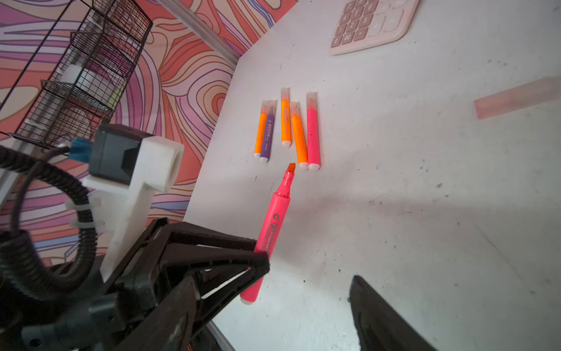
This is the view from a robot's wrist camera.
[request] To reach the pen cap at pixel x=285, y=91, does the calculator need to go left or right, judging by the image?
[a] left
[b] right
[reply] [a]
[request] From where the camera sits, is the pen cap at pixel x=285, y=91 farther or closer than the calculator?
[a] closer
[b] farther
[reply] [b]
[request] Using the calculator as the anchor, which vertical direction in the image is the pen cap at pixel x=285, y=91? Choose up or down.
[a] down
[b] up
[reply] [a]
